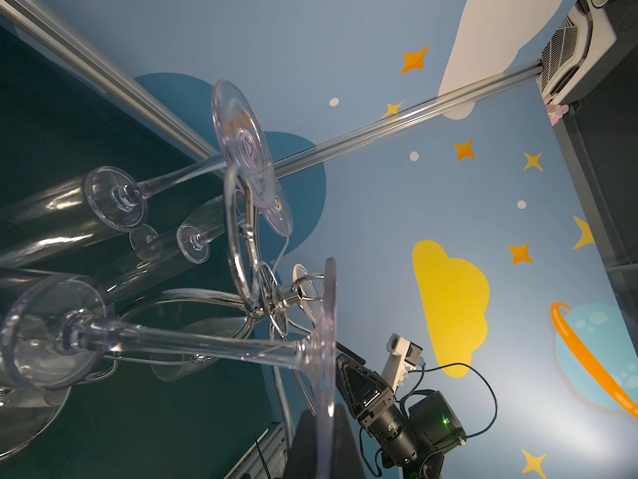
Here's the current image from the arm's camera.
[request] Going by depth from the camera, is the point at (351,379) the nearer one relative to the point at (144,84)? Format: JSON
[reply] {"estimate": true}
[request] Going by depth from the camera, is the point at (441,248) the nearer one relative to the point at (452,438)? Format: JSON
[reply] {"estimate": false}
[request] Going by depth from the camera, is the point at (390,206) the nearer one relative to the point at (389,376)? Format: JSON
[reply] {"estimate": false}
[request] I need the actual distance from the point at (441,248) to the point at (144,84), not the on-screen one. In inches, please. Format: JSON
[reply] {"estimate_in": 29.9}
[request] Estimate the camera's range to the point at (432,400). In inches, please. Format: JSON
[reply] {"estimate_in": 16.2}
